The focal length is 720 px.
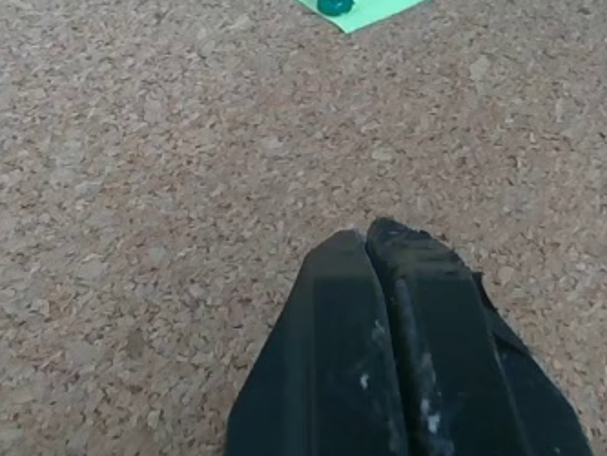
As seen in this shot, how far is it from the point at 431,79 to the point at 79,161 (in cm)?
6.7

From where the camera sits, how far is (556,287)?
0.351 ft

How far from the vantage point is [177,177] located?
117 millimetres

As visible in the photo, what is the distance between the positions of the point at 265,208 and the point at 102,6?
0.065 meters

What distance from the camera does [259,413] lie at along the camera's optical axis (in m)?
0.065

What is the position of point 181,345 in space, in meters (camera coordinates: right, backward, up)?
(-0.017, -0.098, -0.016)

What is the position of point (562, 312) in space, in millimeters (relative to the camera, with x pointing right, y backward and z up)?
(38, -104, -12)

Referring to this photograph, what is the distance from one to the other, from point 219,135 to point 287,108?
0.046 feet

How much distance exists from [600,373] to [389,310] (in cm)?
4.0

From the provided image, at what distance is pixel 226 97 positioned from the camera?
13.0 cm

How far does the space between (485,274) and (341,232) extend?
0.023 m

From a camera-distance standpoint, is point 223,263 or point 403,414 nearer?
point 403,414

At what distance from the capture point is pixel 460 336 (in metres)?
0.070

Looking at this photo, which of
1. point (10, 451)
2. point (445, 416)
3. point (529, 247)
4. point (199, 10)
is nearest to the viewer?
point (445, 416)

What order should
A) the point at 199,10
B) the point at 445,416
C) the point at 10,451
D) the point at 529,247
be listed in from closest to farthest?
the point at 445,416 < the point at 10,451 < the point at 529,247 < the point at 199,10

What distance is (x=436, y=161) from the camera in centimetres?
12.3

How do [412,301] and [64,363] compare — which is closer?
[412,301]

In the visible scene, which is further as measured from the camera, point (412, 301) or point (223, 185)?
point (223, 185)

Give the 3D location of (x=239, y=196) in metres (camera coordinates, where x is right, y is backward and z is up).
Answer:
(-0.010, -0.115, 0.005)

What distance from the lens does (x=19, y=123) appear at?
0.405 feet

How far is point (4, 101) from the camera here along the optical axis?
0.416 ft

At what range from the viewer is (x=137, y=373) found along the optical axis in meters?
0.095
